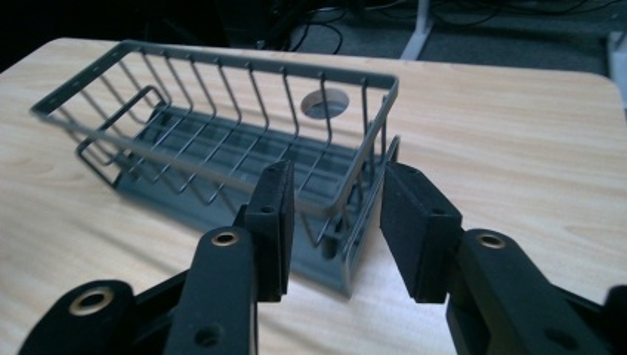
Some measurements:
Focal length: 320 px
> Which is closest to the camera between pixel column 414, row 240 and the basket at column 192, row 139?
Pixel column 414, row 240
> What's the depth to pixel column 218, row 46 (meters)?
~1.573 meters
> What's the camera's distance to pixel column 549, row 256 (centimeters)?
~20.0 centimeters
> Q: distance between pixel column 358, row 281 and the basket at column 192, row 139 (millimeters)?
~182 millimeters
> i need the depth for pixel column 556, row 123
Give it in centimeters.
~26.3 centimeters
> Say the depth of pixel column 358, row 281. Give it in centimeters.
~21.0 centimeters
